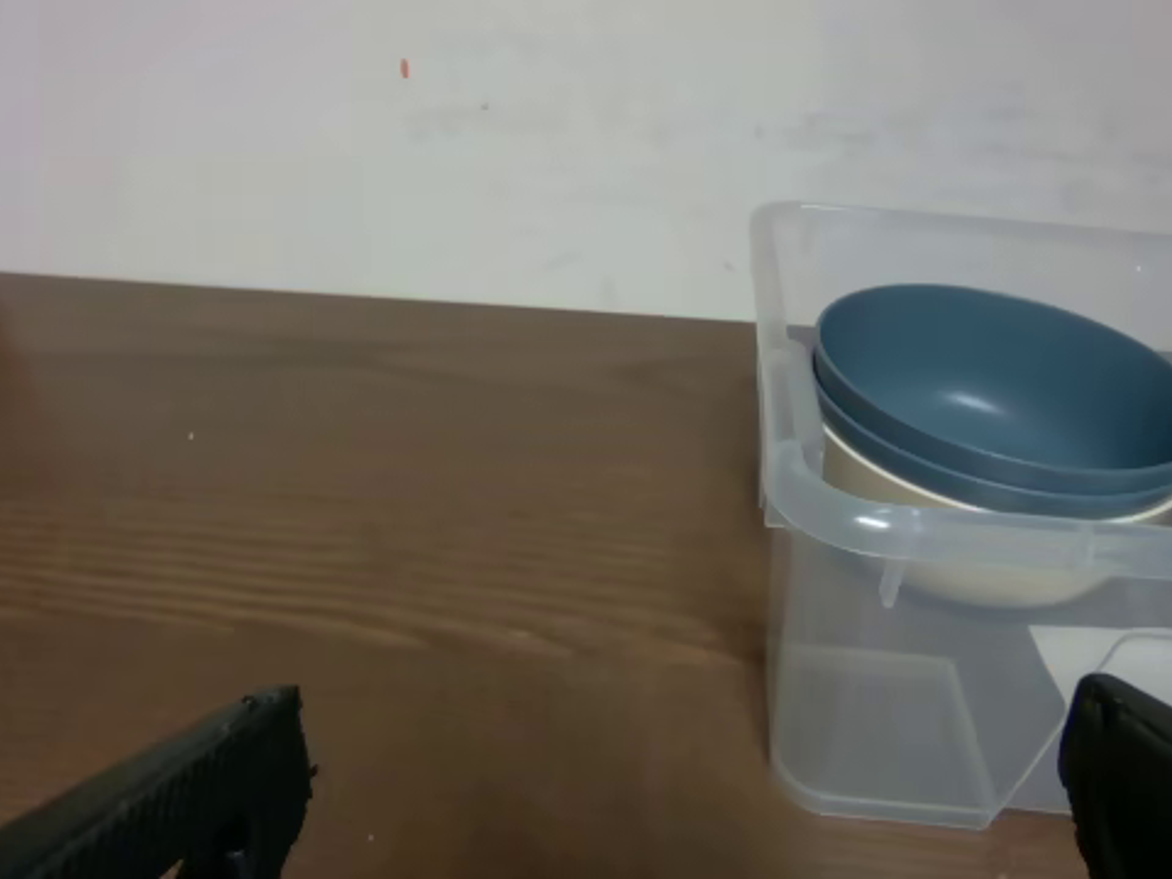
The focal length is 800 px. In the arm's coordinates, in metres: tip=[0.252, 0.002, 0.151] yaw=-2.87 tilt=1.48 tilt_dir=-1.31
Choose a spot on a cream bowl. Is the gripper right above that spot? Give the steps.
Cream bowl: pixel (985, 562)
Going straight down, the gripper lands: below the picture
Error right in the picture ≈ 0.075 m
Error up in the picture ≈ 0.077 m
Picture right, in the arm's axes = (cos(yaw), sin(yaw)) = (cos(-2.87), sin(-2.87)) = (-0.963, -0.268)
Picture up, in the arm's axes = (-sin(yaw), cos(yaw)) = (0.268, -0.963)
Move = error right × picture right + error up × picture up = 0.075 × (-0.963, -0.268) + 0.077 × (0.268, -0.963) = (-0.052, -0.094) m
Target = tip + move = (0.252, 0.002) + (-0.052, -0.094) = (0.200, -0.092) m
Length of the move = √((-0.052)² + (-0.094)²) = 0.107 m
Lined up (within 0.02 m)? 0.107 ≥ 0.02, so no
